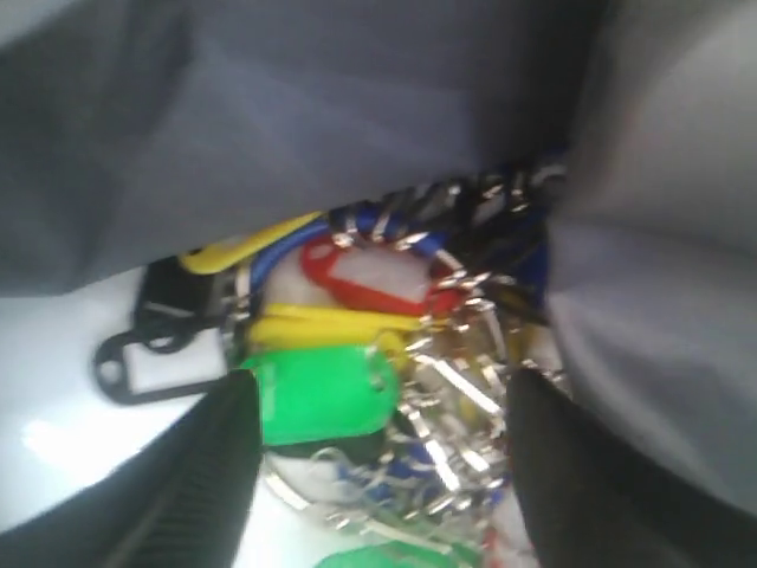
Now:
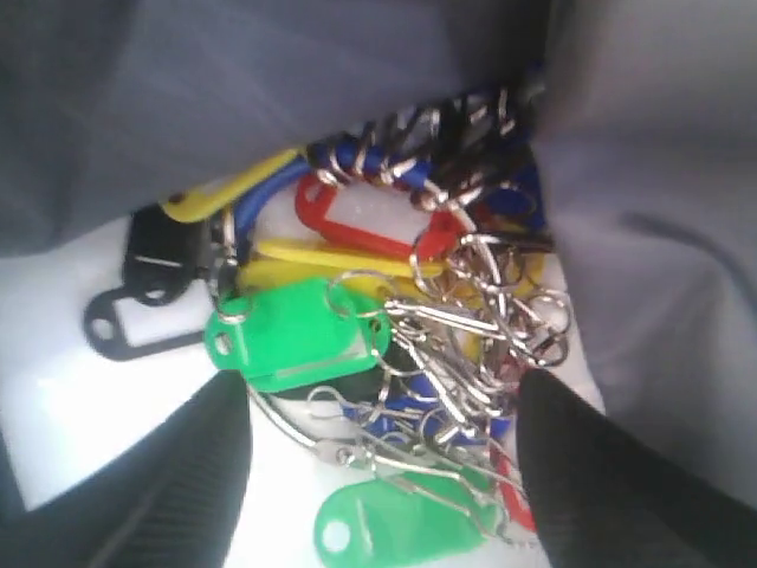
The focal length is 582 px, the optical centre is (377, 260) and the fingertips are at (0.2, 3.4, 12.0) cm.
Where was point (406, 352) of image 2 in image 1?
[408, 419]
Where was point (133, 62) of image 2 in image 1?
[177, 122]
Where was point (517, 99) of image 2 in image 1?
[528, 186]
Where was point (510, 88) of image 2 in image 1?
[527, 170]
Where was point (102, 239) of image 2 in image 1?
[113, 287]
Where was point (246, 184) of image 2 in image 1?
[265, 241]
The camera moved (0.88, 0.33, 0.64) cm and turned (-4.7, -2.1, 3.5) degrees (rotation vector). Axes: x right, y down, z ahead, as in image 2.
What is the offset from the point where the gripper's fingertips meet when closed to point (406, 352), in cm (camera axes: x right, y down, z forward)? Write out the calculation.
Match in image 1: (408, 419)
Lens distortion: small
Without the rotation = (408, 419) rotated by (4.7, 2.1, -3.5) degrees = (437, 366)
Disparity in x = 437 - 406 = 31 px
Pixels from centre = 437 - 377 = 60 px
Depth = (focal length * move right - pixels from centre * move ahead) / disparity = (582 * 0.88 - 60 * 0.64) / 31 = (512.16 - 38.4) / 31 = 473.76 / 31 = 15.3 cm
Right of the camera = (x - centre x) * depth / focal length = (406 - 377) * 15.3 / 582 = 0.8 cm
Down from the camera = (y - centre y) * depth / focal length = (352 - 260) * 15.3 / 582 = 2.4 cm
Offset = (right, down, depth) - fingertips = (0.8, 2.4, 15.3) - (0.2, 3.4, 12.0) = (0.6, -1.0, 3.3) cm
Is that point where the fingertips would close? no
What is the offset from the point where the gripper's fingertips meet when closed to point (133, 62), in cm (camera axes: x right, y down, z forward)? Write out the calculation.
Match in image 1: (177, 122)
Lens distortion: small
Without the rotation = (177, 122) rotated by (4.7, 2.1, -3.5) degrees = (187, 85)
Disparity in x = 187 - 133 = 54 px
Pixels from centre = 187 - 377 = -190 px
Depth = (focal length * move right - pixels from centre * move ahead) / disparity = (582 * 0.88 - (-190) * 0.64) / 54 = (512.16 - (-121.6)) / 54 = 633.76 / 54 = 11.7 cm
Right of the camera = (x - centre x) * depth / focal length = (133 - 377) * 11.7 / 582 = -4.9 cm
Down from the camera = (y - centre y) * depth / focal length = (62 - 260) * 11.7 / 582 = -4.0 cm
Offset = (right, down, depth) - fingertips = (-4.9, -4.0, 11.7) - (0.2, 3.4, 12.0) = (-5.1, -7.4, -0.3) cm
Is that point where the fingertips would close? no
